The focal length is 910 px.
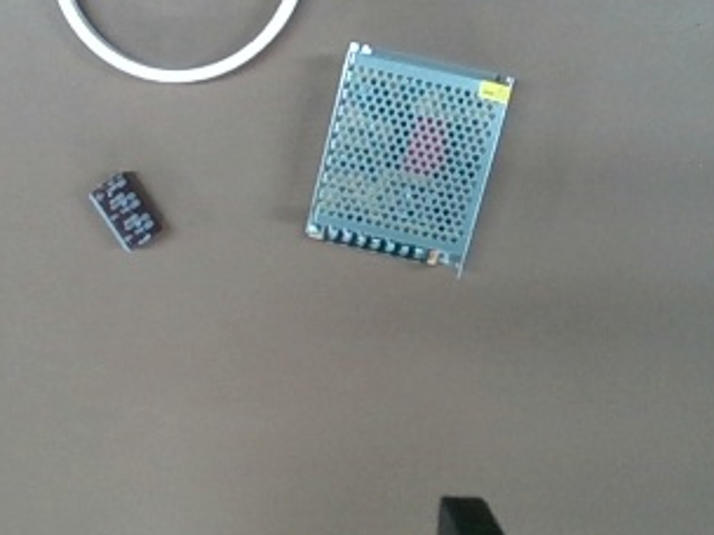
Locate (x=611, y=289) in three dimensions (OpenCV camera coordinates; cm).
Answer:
(16.8, 1.4, 64.1)

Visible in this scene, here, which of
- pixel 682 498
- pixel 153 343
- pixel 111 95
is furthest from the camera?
pixel 682 498

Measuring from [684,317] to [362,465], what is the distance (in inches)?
9.44

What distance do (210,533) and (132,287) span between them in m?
0.192

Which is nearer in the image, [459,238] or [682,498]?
[459,238]

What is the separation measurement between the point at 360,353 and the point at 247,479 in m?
0.124

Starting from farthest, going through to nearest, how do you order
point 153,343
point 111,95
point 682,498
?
point 682,498
point 153,343
point 111,95

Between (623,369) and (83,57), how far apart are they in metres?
0.421

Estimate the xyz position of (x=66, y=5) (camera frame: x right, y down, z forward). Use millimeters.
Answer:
(-183, -166, 548)

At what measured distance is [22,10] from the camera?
56.4cm

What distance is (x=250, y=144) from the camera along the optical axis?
59.8cm

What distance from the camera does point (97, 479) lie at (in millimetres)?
651

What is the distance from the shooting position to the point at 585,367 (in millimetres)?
653

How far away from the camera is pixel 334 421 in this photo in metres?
0.652

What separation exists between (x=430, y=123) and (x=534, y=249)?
122 mm

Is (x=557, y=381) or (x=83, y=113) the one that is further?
(x=557, y=381)

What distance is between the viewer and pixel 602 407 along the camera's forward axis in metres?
0.662

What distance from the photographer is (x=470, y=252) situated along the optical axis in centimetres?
62.7

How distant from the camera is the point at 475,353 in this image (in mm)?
646

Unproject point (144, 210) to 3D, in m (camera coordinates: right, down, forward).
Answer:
(-0.140, -0.038, 0.588)

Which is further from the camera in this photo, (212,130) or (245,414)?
(245,414)

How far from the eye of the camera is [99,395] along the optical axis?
635 mm
